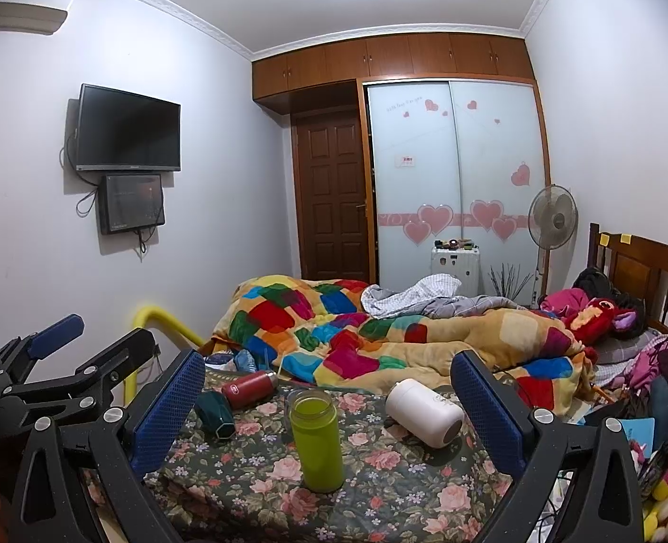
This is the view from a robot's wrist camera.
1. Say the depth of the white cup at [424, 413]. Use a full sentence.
The estimated depth of the white cup at [424, 413] from the camera is 0.42 m.
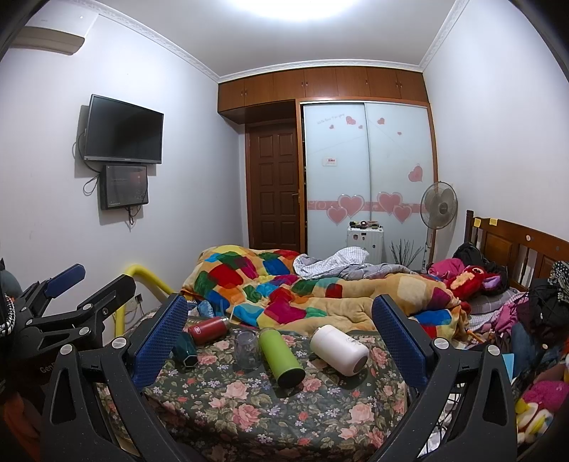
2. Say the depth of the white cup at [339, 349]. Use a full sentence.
The estimated depth of the white cup at [339, 349] from the camera is 0.43 m.
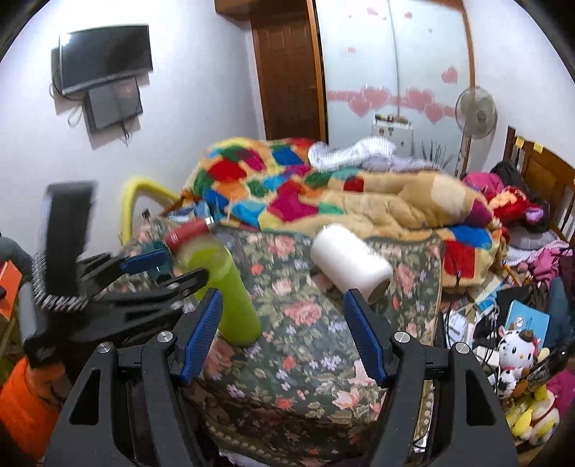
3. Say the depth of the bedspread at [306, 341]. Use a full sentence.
The estimated depth of the bedspread at [306, 341] from the camera is 0.31 m.
